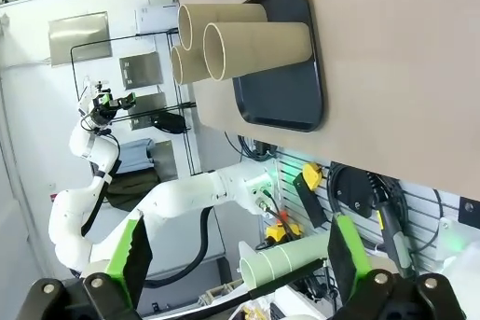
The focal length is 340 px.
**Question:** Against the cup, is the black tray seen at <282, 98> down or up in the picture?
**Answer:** down

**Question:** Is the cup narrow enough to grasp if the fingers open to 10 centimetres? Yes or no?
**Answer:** yes

